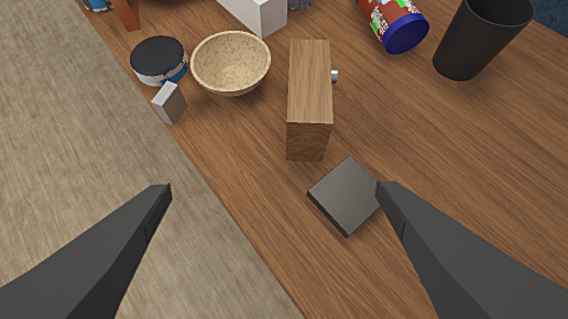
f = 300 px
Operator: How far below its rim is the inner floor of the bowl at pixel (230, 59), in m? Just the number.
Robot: 0.045
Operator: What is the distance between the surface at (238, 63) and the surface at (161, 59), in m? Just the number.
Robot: 0.120
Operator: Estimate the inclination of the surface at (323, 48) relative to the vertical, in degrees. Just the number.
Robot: 90
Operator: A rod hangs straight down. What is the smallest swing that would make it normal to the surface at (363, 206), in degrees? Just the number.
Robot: 0
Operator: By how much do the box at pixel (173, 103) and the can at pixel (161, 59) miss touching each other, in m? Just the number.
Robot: 0.036
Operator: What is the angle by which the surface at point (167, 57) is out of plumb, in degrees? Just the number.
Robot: 90
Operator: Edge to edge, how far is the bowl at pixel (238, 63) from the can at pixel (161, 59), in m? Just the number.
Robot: 0.024
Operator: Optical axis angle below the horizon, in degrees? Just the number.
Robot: 66
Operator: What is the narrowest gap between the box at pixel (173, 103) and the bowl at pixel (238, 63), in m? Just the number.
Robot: 0.026
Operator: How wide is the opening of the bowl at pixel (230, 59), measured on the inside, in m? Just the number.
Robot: 0.109
